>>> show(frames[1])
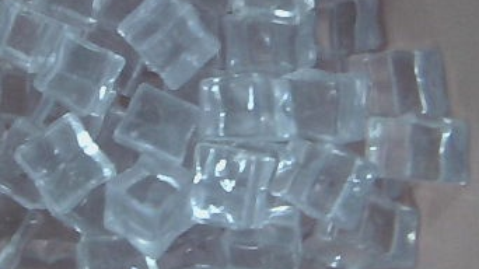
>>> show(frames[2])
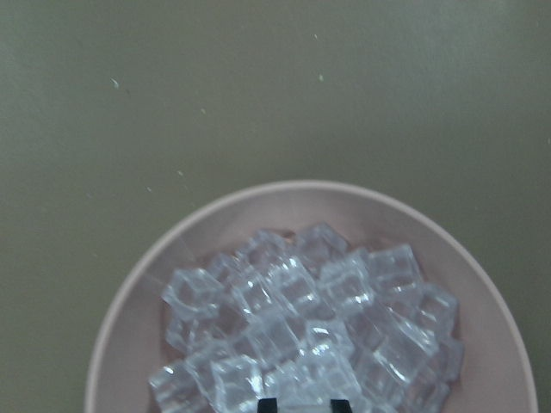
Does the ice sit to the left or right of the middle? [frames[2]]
Left.
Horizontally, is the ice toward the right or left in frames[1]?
Right.
